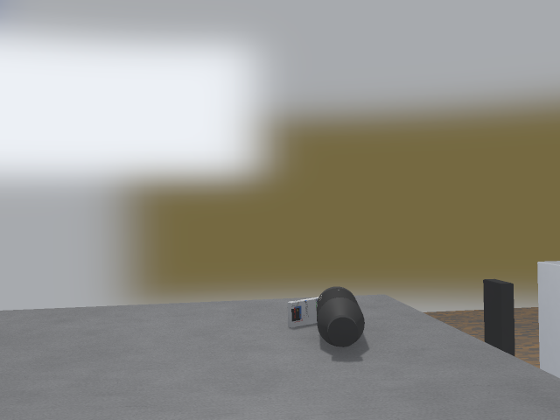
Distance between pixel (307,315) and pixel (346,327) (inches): 6.7
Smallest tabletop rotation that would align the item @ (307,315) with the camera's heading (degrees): 51
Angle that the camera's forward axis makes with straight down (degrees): 90
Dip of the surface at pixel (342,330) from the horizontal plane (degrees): 90
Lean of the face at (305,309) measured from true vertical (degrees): 0
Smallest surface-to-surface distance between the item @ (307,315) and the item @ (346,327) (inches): 0.7
